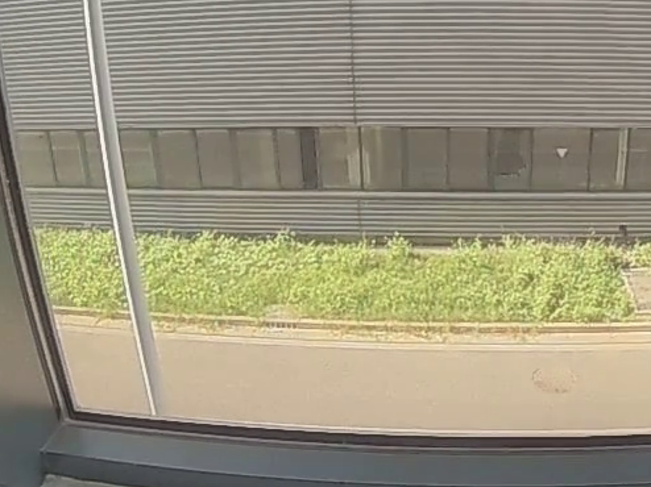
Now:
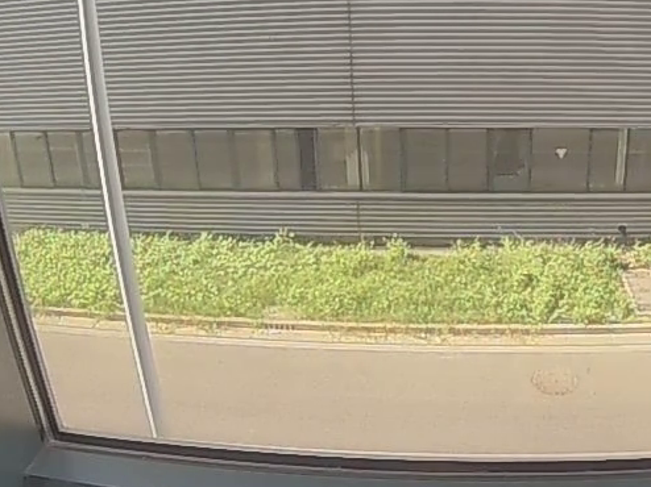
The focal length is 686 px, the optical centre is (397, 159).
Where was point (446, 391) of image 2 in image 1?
[448, 373]
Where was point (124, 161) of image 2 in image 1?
[128, 159]
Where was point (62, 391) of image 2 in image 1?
[76, 377]
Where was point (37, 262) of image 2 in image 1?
[44, 258]
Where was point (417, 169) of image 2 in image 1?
[418, 168]
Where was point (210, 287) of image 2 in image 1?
[212, 286]
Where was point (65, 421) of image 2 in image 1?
[80, 402]
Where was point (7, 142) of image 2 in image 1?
[17, 140]
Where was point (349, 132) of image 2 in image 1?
[351, 131]
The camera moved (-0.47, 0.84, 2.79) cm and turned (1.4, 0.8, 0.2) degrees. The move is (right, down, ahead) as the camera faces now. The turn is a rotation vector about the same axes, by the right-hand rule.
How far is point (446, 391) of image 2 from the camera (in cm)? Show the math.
Match in image 1: (448, 373)
Lens distortion: too large to triangulate
Depth by eye: about 82.7 cm
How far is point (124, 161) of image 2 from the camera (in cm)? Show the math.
Match in image 1: (128, 159)
Lens distortion: too large to triangulate
Depth by eye: about 75.6 cm
